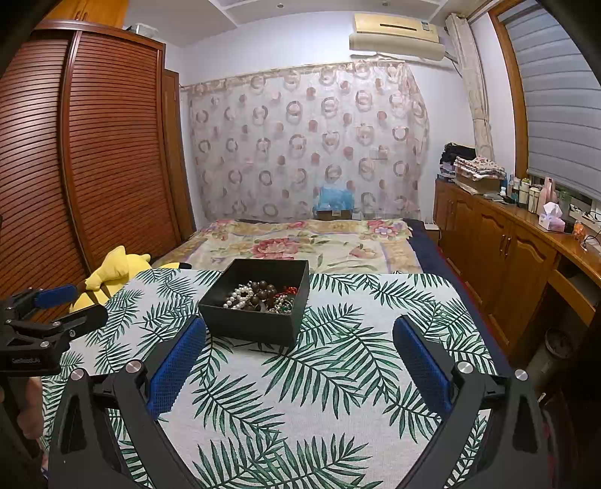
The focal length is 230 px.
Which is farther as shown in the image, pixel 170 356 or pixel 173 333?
pixel 173 333

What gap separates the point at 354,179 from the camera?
201.6cm

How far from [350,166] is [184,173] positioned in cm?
169.6

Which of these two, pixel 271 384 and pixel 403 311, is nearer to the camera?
pixel 271 384

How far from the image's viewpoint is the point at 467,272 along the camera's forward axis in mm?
1387

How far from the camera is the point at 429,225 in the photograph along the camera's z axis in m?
1.985

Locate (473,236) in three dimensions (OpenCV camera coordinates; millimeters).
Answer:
(1220, -121, 1281)

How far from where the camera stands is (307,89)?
170.8cm

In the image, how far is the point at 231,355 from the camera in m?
0.269

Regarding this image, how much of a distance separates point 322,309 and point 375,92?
2.083 metres

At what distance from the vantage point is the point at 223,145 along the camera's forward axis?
202.3 centimetres

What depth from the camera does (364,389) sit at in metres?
0.211

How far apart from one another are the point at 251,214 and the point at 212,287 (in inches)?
81.58

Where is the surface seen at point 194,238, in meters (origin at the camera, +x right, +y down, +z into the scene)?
(-0.671, -0.096, 1.375)

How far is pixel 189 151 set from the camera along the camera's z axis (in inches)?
82.07

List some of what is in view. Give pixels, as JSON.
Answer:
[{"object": "wardrobe", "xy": [75, 169]}]

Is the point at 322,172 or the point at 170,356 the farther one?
the point at 322,172

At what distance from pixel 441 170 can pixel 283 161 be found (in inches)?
59.28
